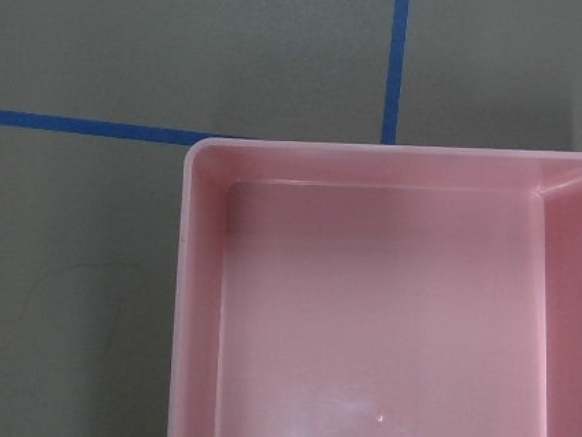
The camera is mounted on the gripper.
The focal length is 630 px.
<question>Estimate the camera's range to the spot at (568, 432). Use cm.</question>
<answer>About 40.2 centimetres</answer>
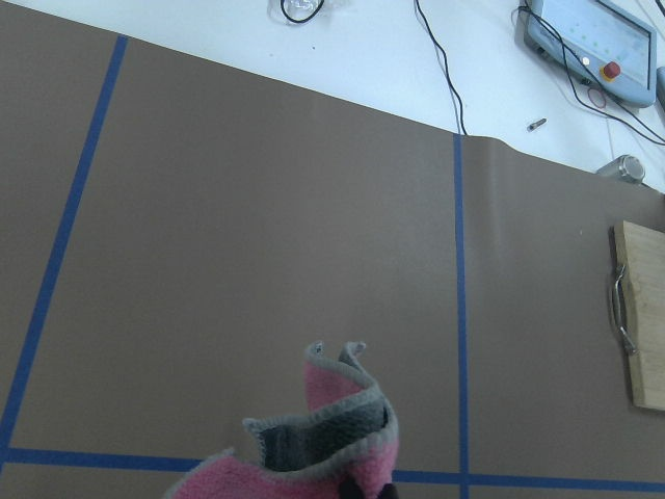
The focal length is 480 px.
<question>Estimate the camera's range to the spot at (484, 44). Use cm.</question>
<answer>About 85.3 centimetres</answer>
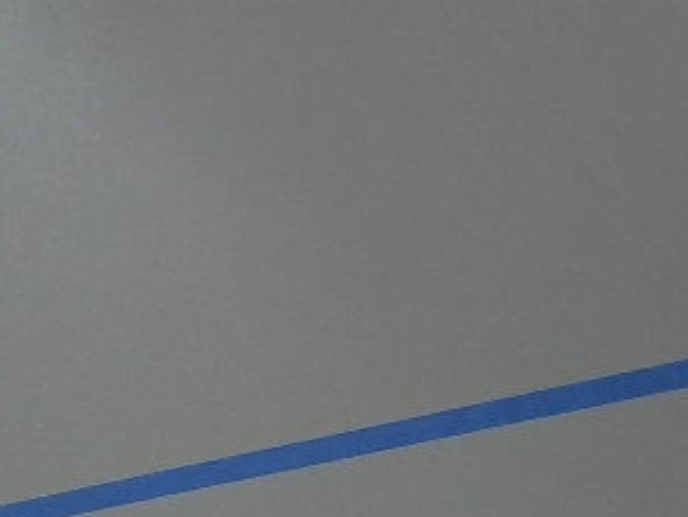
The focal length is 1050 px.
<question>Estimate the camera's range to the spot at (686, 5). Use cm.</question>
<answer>About 39.6 centimetres</answer>
